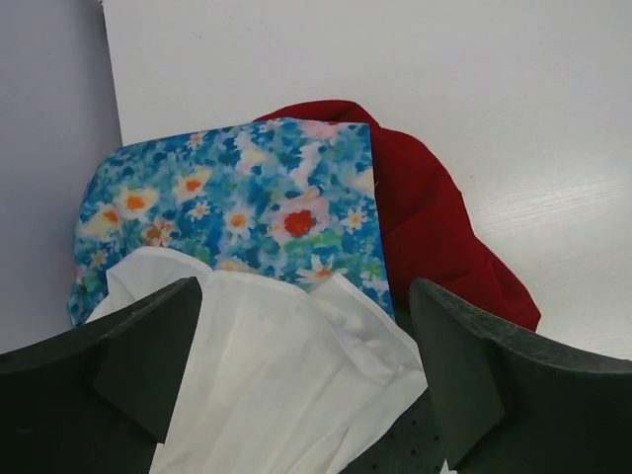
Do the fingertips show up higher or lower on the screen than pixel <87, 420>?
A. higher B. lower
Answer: A. higher
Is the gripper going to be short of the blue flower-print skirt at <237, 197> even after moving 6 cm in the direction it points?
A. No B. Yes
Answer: B. Yes
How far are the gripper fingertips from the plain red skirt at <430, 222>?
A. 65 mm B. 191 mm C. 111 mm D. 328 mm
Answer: B. 191 mm
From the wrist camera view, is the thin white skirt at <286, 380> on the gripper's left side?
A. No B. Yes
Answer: B. Yes
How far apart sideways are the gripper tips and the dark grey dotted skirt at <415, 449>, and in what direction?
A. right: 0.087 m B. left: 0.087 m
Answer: A. right: 0.087 m
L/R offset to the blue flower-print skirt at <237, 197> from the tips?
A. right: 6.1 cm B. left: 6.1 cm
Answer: B. left: 6.1 cm
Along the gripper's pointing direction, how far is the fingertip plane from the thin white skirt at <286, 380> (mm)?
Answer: 16 mm
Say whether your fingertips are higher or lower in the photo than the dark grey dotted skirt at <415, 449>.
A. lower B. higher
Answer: B. higher
